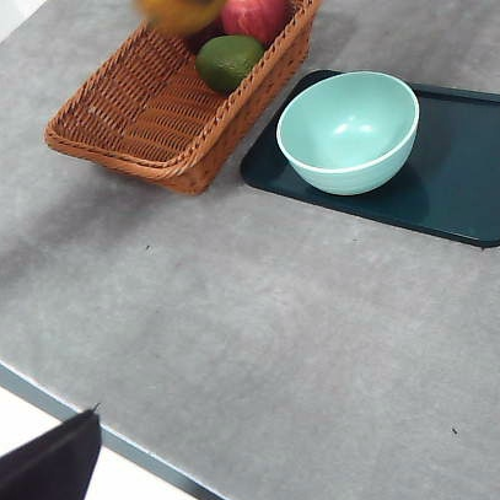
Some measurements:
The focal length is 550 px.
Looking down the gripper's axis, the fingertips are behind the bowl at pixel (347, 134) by 42.8 cm.
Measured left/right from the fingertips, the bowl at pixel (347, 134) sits 4.0 cm right.
